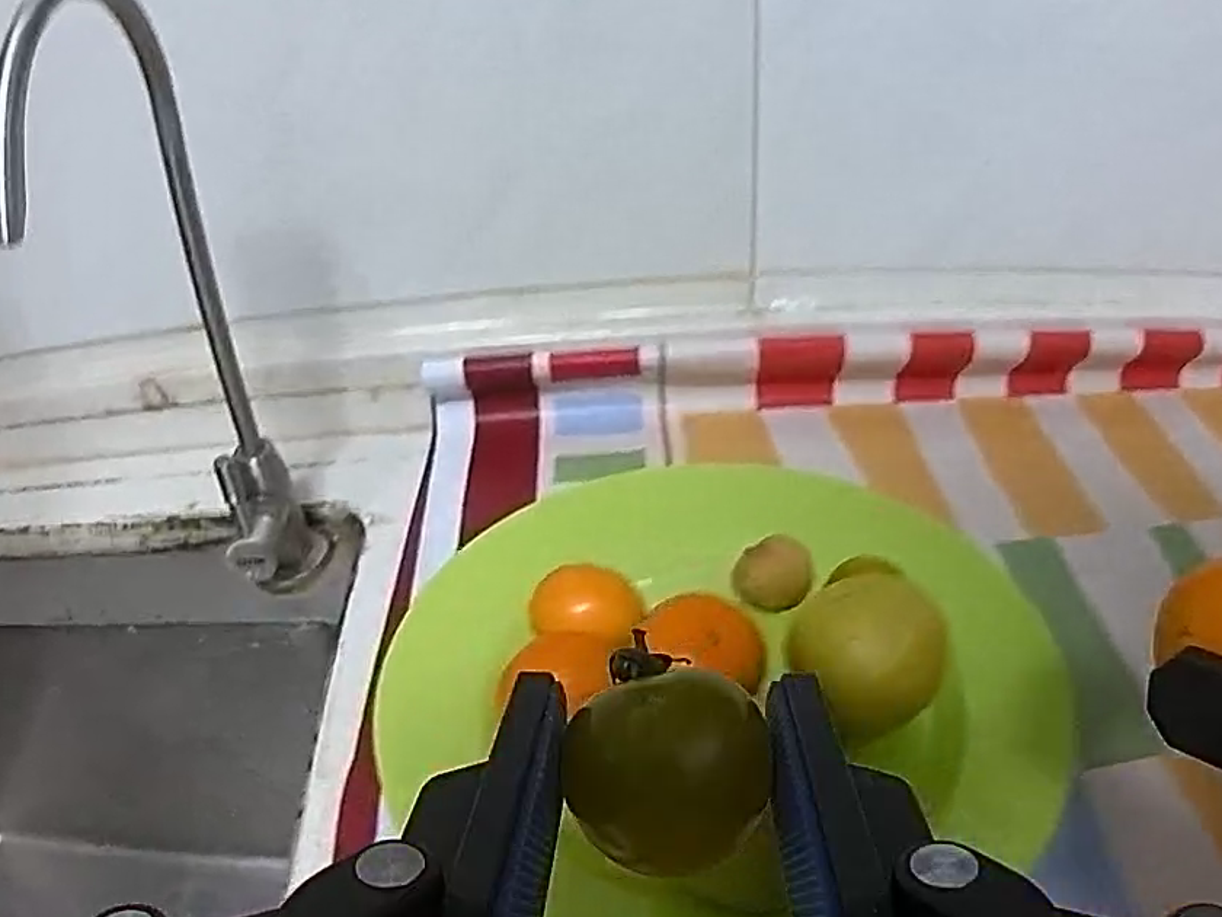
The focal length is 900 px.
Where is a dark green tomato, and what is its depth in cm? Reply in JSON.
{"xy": [662, 759], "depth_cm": 10.7}
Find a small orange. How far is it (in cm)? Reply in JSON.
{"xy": [694, 628], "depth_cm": 26.5}
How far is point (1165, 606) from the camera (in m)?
0.143
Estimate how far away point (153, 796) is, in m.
0.275
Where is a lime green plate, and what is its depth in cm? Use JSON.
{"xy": [985, 753], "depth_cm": 25.2}
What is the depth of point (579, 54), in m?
0.349
